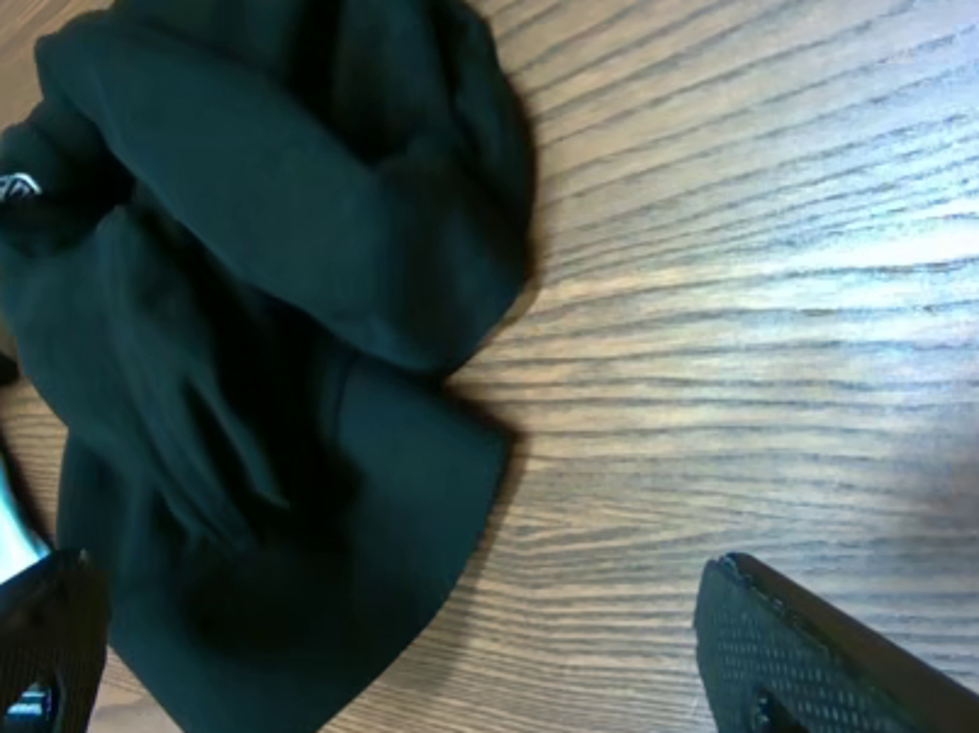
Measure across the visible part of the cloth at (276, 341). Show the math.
Real size ≈ 16.5 cm
Edge pixels: (49, 404), (524, 274)
Size in the image = sqrt((524 - 49)^2 + (404 - 274)^2) = 492 px
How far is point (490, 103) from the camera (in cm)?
23.7
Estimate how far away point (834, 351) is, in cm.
19.1
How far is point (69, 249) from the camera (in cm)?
27.1
